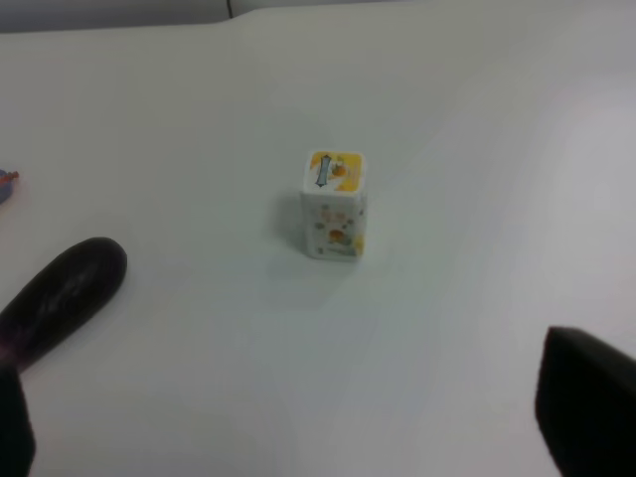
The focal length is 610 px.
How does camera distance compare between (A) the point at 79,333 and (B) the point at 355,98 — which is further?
(B) the point at 355,98

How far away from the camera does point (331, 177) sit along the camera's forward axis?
1.271 feet

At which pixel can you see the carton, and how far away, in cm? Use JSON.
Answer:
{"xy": [335, 204], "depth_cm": 38.3}

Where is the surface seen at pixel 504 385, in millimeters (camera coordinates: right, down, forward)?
(113, 84, 386)

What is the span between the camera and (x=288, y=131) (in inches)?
20.38

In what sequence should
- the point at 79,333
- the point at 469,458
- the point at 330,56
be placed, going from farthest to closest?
the point at 330,56, the point at 79,333, the point at 469,458

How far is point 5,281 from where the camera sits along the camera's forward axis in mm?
445

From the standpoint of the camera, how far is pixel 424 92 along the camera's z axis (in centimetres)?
53.8

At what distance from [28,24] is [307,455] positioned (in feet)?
1.755

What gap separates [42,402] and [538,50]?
0.498 meters

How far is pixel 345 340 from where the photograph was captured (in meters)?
0.407

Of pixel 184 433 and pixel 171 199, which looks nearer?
pixel 184 433

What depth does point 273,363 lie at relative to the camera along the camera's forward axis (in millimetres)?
400

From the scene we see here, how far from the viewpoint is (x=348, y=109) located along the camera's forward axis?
529 millimetres

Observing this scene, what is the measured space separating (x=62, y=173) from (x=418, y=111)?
0.301m

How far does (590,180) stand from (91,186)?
0.392m

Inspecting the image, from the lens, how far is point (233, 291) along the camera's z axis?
0.432 metres

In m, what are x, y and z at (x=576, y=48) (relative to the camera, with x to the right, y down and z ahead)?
(0.230, -0.186, 0.562)
